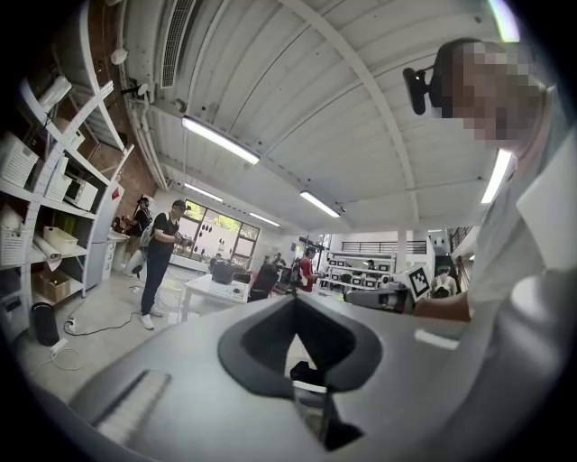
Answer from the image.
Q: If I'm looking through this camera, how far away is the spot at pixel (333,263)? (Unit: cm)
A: Maybe 394.7 cm.
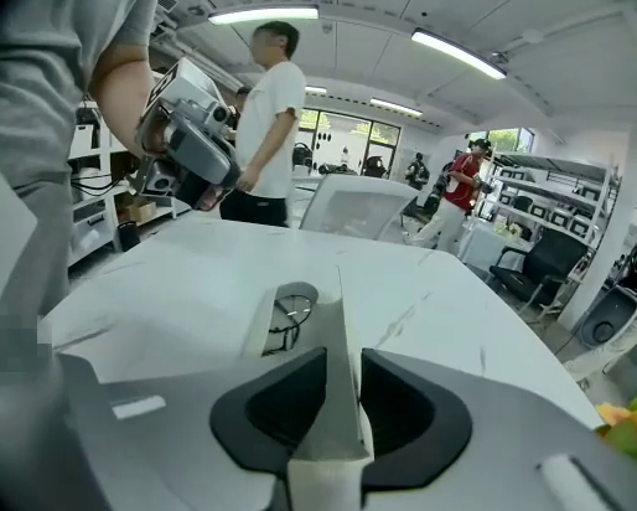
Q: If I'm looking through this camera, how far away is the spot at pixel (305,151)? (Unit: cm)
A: Maybe 176.6 cm.
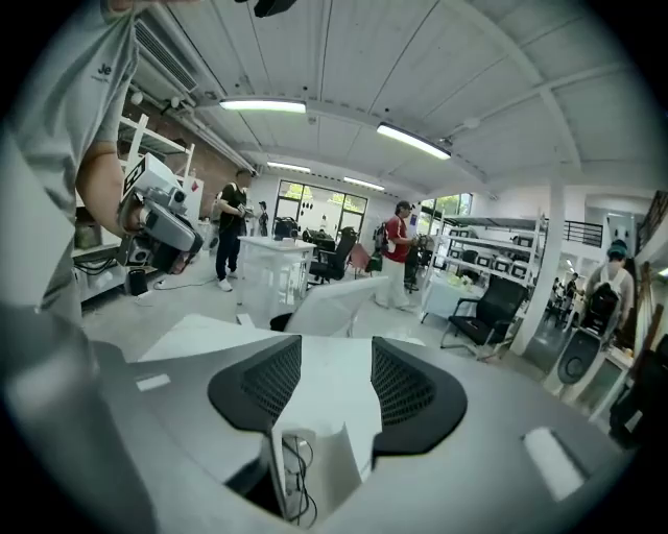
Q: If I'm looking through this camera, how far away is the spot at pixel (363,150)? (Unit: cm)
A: Maybe 301.7 cm.
